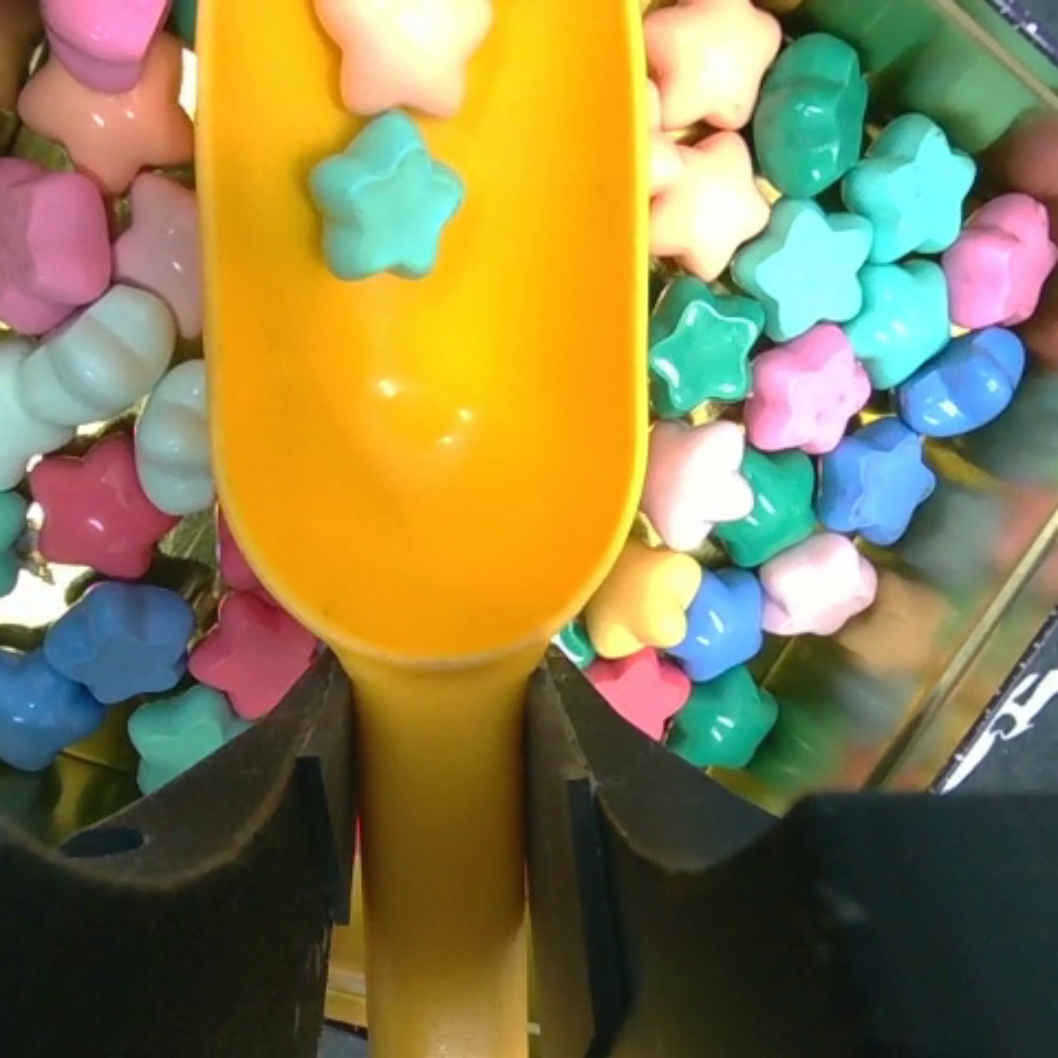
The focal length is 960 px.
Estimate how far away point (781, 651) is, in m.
0.20
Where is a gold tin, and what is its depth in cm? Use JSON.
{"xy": [884, 688], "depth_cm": 18.1}
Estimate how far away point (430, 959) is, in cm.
12.5
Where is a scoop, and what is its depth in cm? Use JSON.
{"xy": [424, 406], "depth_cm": 14.8}
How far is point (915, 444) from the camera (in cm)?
17.7
